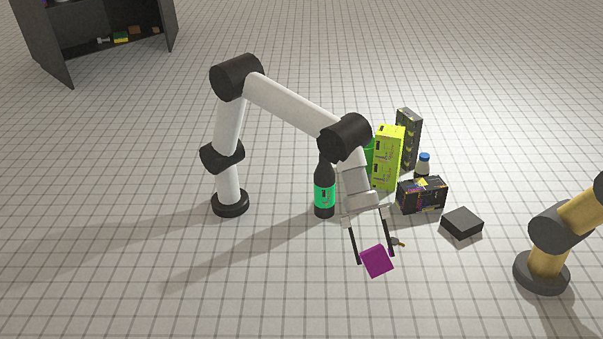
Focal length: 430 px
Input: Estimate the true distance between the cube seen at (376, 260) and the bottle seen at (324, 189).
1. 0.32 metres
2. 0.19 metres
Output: 1. 0.32 metres
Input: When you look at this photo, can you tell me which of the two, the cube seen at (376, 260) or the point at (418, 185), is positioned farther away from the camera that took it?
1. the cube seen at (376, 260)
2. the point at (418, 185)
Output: 2. the point at (418, 185)
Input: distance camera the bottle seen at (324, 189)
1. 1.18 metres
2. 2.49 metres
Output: 1. 1.18 metres
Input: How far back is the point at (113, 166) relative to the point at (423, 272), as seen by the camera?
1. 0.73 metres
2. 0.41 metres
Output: 2. 0.41 metres
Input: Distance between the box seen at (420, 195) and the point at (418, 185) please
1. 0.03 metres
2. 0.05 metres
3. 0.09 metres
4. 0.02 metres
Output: 1. 0.03 metres
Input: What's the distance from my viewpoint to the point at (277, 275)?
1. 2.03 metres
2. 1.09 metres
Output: 2. 1.09 metres
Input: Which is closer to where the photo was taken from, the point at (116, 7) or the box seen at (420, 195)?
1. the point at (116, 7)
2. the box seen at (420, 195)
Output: 2. the box seen at (420, 195)
